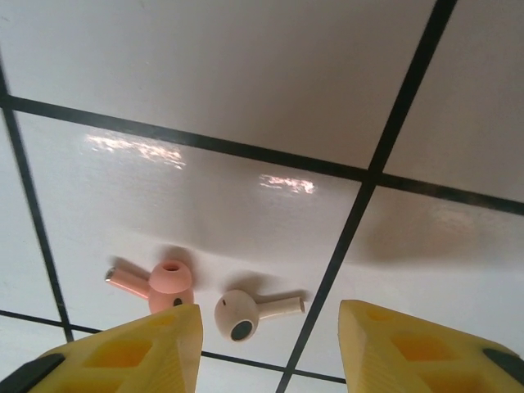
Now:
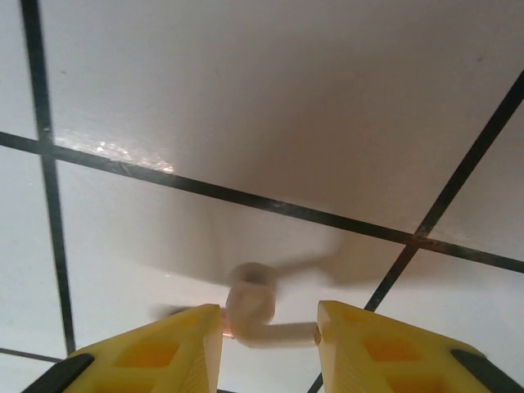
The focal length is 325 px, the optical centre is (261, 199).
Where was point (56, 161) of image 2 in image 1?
[15, 112]
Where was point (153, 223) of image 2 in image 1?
[113, 172]
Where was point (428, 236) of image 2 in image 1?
[384, 171]
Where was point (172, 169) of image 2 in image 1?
[121, 114]
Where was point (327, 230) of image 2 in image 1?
[279, 170]
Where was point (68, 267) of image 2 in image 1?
[45, 224]
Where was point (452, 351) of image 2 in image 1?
on the gripper
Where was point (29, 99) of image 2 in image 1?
out of view
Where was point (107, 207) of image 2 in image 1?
[69, 158]
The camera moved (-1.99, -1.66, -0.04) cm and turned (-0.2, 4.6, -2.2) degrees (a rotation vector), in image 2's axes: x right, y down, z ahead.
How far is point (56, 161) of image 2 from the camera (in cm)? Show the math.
Same point in image 1: (15, 112)
Lens distortion: small
With the camera's turn undone = (15, 112) rotated by (0.2, -4.6, 2.2) degrees = (-25, 94)
Disparity in x = -25 - 56 = -81 px
Pixels from centre = -25 - 261 = -286 px
Depth = (focal length × move right - pixels from centre × move ahead) / disparity = (325 × (-1.99) - (-286) × (-0.04)) / (-81) = (-646.75 - 11.44) / (-81) = -658.19 / (-81) = 8.1 cm
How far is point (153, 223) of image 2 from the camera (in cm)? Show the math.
Same point in image 1: (113, 172)
Lens distortion: small
With the camera's turn undone = (113, 172) rotated by (0.2, -4.6, 2.2) degrees = (81, 163)
Disparity in x = 81 - 153 = -72 px
Pixels from centre = 81 - 261 = -180 px
Depth = (focal length × move right - pixels from centre × move ahead) / disparity = (325 × (-1.99) - (-180) × (-0.04)) / (-72) = (-646.75 - 7.2) / (-72) = -653.95 / (-72) = 9.1 cm
